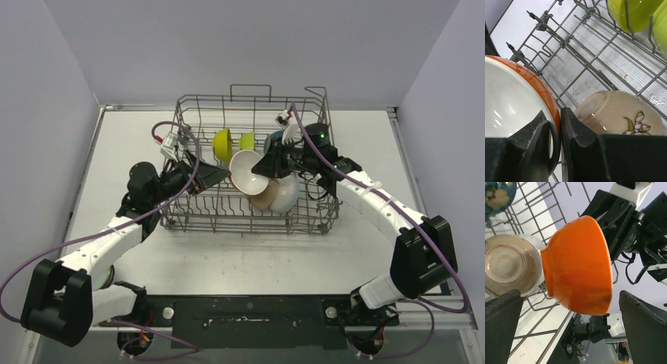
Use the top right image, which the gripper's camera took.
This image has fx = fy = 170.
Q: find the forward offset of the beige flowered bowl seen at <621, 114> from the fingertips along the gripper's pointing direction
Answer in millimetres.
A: 9 mm
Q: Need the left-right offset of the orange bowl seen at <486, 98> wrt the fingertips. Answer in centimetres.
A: 6.6 cm left
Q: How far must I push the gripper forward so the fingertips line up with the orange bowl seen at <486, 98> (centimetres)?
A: 1.4 cm
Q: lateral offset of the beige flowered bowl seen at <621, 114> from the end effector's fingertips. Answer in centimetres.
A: 6.8 cm right
